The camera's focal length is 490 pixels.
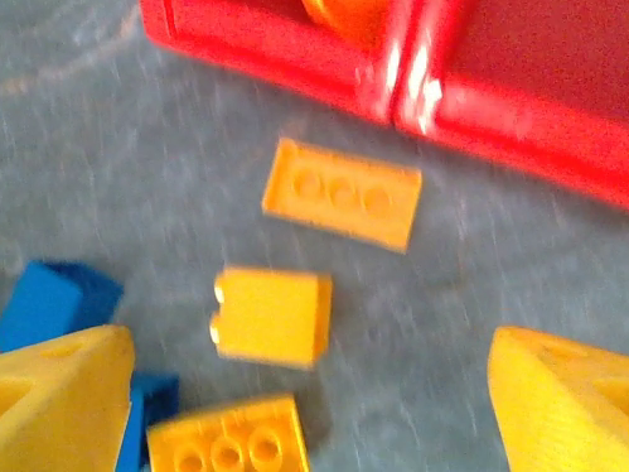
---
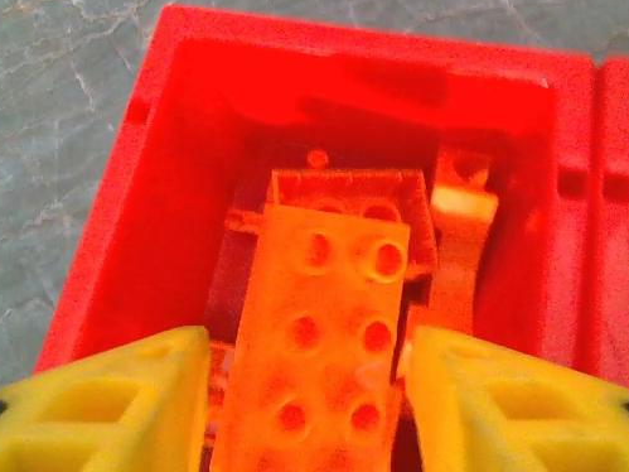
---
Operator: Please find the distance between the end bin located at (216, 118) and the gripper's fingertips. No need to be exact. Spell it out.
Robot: Ninety-four millimetres
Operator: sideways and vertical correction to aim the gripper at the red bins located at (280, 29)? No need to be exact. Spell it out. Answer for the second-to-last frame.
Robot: Twelve millimetres left; thirty-five millimetres up
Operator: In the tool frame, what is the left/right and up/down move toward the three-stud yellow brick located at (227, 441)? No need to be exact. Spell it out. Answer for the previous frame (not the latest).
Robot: Thirty-three millimetres left; one hundred ten millimetres down
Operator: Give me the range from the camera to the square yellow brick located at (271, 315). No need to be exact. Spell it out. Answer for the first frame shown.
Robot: One hundred eighty-nine millimetres
